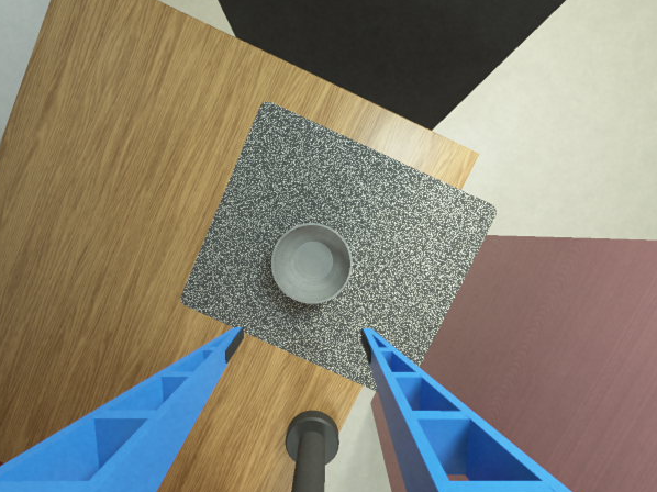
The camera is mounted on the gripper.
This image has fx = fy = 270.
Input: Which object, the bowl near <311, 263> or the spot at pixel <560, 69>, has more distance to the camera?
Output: the spot at pixel <560, 69>
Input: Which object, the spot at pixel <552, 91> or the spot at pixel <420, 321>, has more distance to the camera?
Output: the spot at pixel <552, 91>
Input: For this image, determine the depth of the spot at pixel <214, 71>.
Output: about 428mm
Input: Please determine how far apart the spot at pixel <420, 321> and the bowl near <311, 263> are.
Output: about 203mm
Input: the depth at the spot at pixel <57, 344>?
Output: about 453mm
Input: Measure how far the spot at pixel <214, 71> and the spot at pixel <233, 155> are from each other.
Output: about 130mm
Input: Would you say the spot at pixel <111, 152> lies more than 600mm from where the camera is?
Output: no
